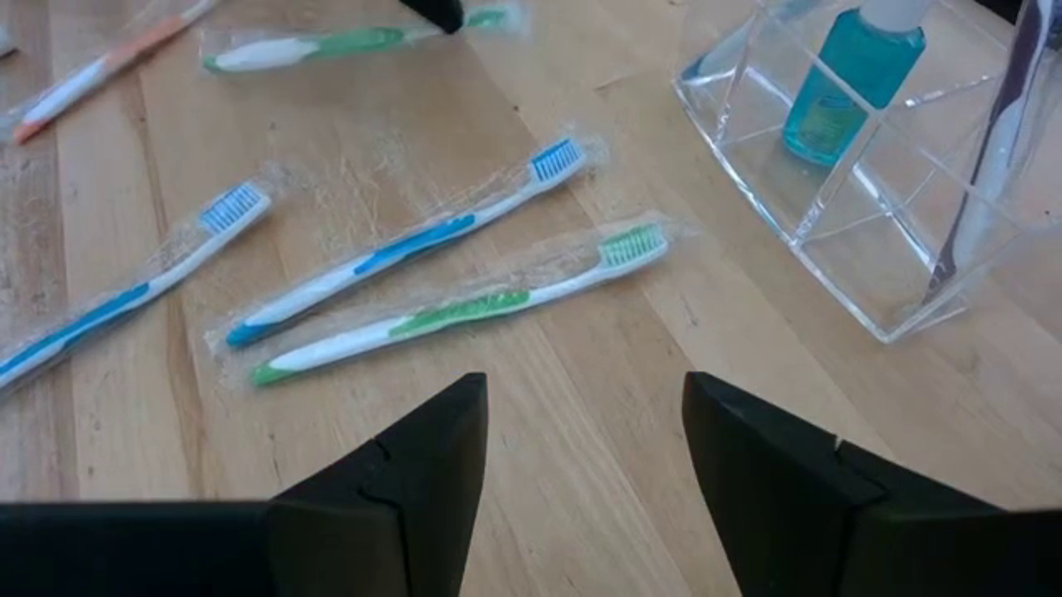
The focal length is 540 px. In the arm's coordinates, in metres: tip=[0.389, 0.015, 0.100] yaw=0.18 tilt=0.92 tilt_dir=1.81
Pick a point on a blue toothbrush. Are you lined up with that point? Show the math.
Blue toothbrush: pixel (234, 213)
Spot straight below the gripper: (585, 498)
Gap right in the picture: about -0.157 m
Gap up in the picture: about 0.125 m
Picture right, in the arm's axes = (cos(yaw), sin(yaw)) = (cos(0.18), sin(0.18)) = (0.984, 0.179)
Picture up, in the arm's axes = (-sin(yaw), cos(yaw)) = (-0.179, 0.984)
Move = gap right * picture right + gap up * picture up = -0.157 * (0.984, 0.179) + 0.125 * (-0.179, 0.984) = (-0.177, 0.095) m
Goal = tip + move = (0.389, 0.015) + (-0.177, 0.095) = (0.212, 0.110) m
Distance to move = sqrt((-0.177)^2 + 0.095^2) = 0.201 m
Lined up (within 0.02 m)? 0.201 >= 0.02, so no
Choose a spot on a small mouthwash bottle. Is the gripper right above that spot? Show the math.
Small mouthwash bottle: pixel (875, 40)
Spot straight below the gripper: (585, 498)
Gap right in the picture: about 0.122 m
Gap up in the picture: about 0.156 m
Picture right, in the arm's axes = (cos(yaw), sin(yaw)) = (cos(0.18), sin(0.18)) = (0.984, 0.179)
Picture up, in the arm's axes = (-sin(yaw), cos(yaw)) = (-0.179, 0.984)
Move = gap right * picture right + gap up * picture up = 0.122 * (0.984, 0.179) + 0.156 * (-0.179, 0.984) = (0.092, 0.175) m
Goal = tip + move = (0.389, 0.015) + (0.092, 0.175) = (0.481, 0.190) m
Distance to move = sqrt(0.092^2 + 0.175^2) = 0.198 m
Lined up (within 0.02 m)? 0.198 >= 0.02, so no
